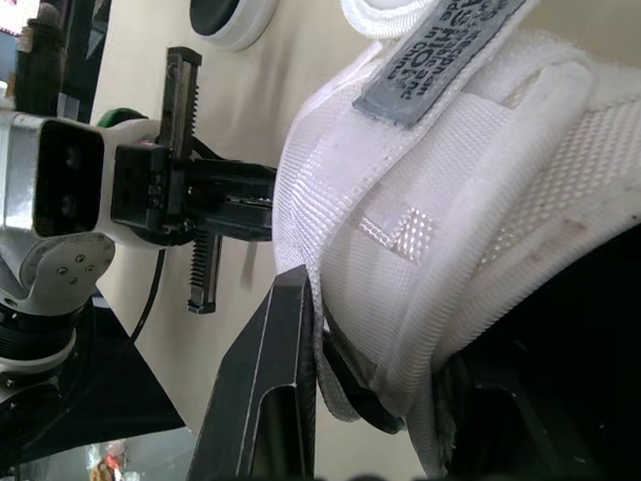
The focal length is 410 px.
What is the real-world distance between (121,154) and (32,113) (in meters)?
0.037

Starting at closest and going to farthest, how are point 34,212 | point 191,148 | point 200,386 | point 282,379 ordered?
point 282,379 → point 34,212 → point 191,148 → point 200,386

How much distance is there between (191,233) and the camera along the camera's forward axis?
7.83 inches

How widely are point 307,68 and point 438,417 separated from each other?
20.6 centimetres

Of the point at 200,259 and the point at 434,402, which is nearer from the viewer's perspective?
the point at 434,402

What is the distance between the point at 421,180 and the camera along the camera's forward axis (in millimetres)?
66

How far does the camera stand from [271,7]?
0.259 meters

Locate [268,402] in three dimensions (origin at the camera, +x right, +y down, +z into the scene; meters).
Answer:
(-0.008, 0.024, 0.060)

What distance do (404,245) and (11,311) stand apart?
0.282m

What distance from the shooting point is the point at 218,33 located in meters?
0.272

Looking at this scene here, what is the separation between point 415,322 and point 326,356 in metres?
0.023

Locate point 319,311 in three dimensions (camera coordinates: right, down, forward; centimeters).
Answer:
(0.0, 1.3, 7.6)

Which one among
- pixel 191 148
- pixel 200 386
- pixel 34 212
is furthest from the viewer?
pixel 200 386

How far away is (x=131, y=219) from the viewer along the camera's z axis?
17.7cm

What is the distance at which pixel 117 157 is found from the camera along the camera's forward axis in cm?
17.7

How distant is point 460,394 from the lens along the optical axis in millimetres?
61

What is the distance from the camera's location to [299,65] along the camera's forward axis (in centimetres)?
23.6

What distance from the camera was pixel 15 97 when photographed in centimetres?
14.3

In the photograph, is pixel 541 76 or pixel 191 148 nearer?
pixel 541 76

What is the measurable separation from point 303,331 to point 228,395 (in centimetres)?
1.5

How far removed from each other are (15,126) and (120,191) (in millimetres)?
46

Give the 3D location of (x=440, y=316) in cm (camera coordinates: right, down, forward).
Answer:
(1.8, 1.1, 6.1)

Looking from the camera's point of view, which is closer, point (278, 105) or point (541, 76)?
point (541, 76)
